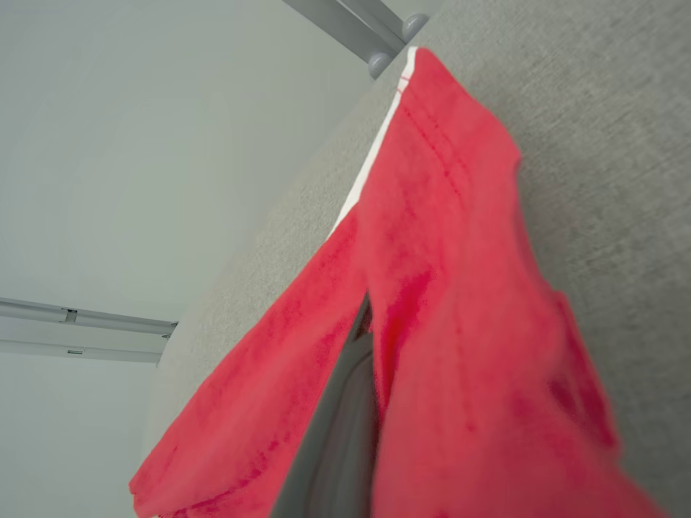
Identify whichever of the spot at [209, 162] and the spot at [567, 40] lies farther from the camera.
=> Of the spot at [209, 162] and the spot at [567, 40], the one farther from the camera is the spot at [209, 162].
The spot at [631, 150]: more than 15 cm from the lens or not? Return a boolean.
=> False
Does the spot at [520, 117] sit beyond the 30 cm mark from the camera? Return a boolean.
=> False
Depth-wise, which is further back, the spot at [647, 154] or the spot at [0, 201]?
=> As for the spot at [647, 154] and the spot at [0, 201], the farther away is the spot at [0, 201].
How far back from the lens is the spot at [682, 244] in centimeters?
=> As far as I can tell, the spot at [682, 244] is 7.8 cm from the camera.
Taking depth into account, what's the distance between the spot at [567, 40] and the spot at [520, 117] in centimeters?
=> From the spot at [567, 40] to the spot at [520, 117] it is 3.2 cm.
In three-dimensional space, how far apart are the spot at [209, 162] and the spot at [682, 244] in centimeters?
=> distance from the spot at [209, 162] to the spot at [682, 244] is roughly 67.8 cm
